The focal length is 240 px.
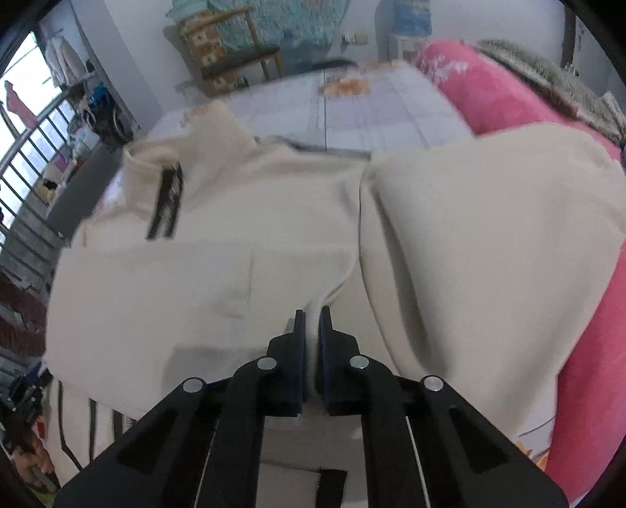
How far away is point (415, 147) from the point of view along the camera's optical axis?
0.639ft

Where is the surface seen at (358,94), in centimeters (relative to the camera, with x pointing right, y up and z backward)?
(6.8, 22.9, -27.5)

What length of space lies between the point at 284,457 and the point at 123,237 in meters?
0.277

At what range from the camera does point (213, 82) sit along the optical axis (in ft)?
2.765

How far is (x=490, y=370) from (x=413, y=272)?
72mm

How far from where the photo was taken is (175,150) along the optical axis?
0.216 m

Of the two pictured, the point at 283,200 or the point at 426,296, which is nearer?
the point at 426,296

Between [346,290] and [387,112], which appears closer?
[346,290]

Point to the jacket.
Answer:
(235, 242)

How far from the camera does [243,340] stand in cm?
13.2

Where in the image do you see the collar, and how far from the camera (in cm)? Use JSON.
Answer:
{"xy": [157, 168], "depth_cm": 20.9}

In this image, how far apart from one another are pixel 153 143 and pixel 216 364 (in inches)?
9.92

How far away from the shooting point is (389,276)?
0.135m

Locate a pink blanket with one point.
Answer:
[509, 98]

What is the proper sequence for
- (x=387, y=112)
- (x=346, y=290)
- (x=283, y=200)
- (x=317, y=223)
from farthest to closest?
1. (x=387, y=112)
2. (x=283, y=200)
3. (x=317, y=223)
4. (x=346, y=290)

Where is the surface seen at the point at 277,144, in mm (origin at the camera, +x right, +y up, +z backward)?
(-32, 111, -214)

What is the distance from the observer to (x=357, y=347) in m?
0.091

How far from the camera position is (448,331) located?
101mm

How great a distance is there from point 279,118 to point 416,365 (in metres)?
0.310

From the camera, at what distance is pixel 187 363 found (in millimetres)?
131
